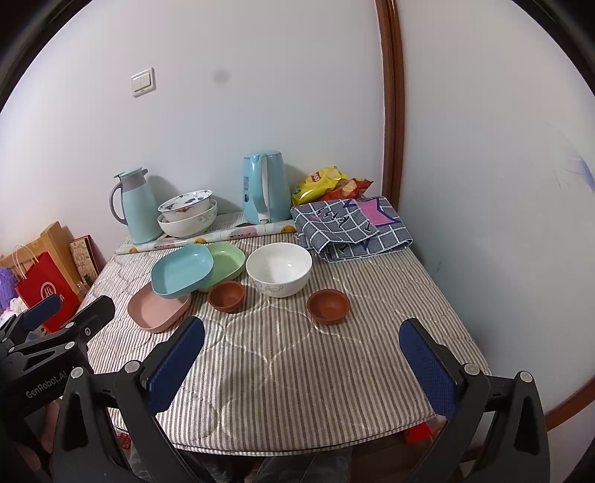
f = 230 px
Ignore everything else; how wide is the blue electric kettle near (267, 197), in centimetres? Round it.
13 centimetres
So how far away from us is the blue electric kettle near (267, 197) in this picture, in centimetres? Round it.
59 centimetres
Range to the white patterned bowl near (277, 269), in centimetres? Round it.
46 centimetres
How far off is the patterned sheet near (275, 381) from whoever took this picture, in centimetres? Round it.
29 centimetres
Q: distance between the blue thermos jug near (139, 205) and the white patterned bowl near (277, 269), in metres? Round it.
0.50 metres
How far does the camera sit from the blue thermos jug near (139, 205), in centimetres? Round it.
56 centimetres
